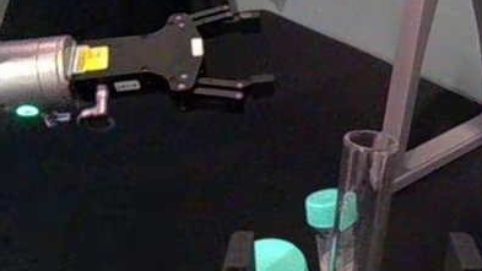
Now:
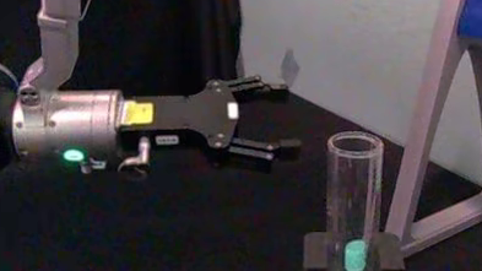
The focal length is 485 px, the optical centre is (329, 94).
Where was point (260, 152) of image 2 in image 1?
[229, 91]
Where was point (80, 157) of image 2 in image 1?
[35, 112]
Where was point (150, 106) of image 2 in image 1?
[104, 49]
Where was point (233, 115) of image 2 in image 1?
[198, 52]
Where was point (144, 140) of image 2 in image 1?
[101, 88]
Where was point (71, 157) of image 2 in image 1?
[25, 113]
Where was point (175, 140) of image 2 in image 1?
[136, 85]
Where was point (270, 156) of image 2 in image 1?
[239, 95]
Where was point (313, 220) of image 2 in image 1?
[302, 155]
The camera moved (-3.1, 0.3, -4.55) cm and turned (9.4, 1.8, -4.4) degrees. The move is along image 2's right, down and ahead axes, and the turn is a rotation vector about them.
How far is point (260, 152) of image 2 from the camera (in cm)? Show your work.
Same point in image 1: (229, 91)
Lens distortion: small
Without the rotation = (229, 91) rotated by (-9.4, -1.8, 4.4) degrees = (209, 163)
Shift in x = 209 - 260 = -51 px
Pixels from centre = 209 - 329 = -120 px
Depth = (focal length * move right - pixels from centre * move ahead) / shift = (485 * (-3.1) - (-120) * (-4.55)) / (-51) = (-1503.5 - 546) / (-51) = -2049.5 / (-51) = 40.2 cm
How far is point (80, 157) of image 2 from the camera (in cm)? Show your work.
Same point in image 1: (35, 112)
Lens distortion: small
Without the rotation = (35, 112) rotated by (-9.4, -1.8, 4.4) degrees = (5, 170)
Shift in x = 5 - 80 = -75 px
Pixels from centre = 5 - 329 = -324 px
Depth = (focal length * move right - pixels from centre * move ahead) / shift = (485 * (-3.1) - (-324) * (-4.55)) / (-75) = (-1503.5 - 1474.2) / (-75) = -2977.7 / (-75) = 39.7 cm
